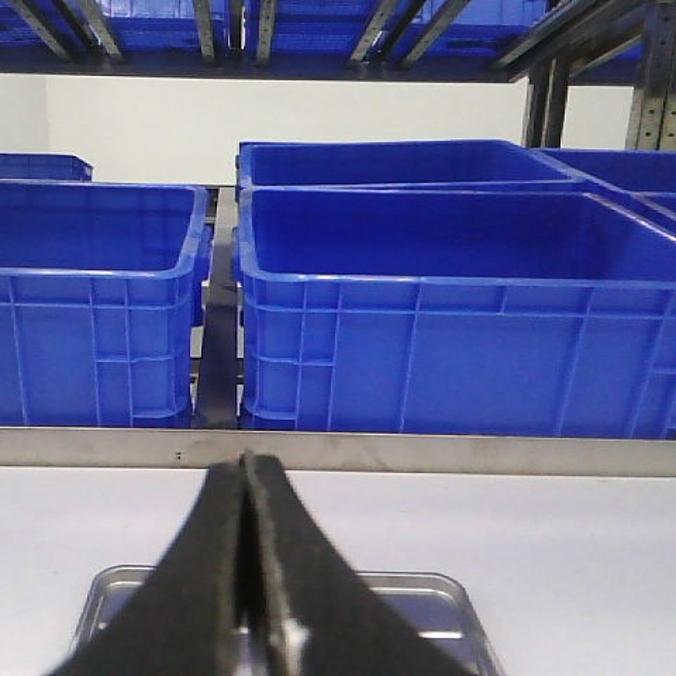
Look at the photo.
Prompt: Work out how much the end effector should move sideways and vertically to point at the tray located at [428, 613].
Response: That's 11.2 centimeters to the right and 23.4 centimeters down.

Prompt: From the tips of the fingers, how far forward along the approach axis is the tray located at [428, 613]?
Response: Roughly 22.4 centimeters ahead of the tips.

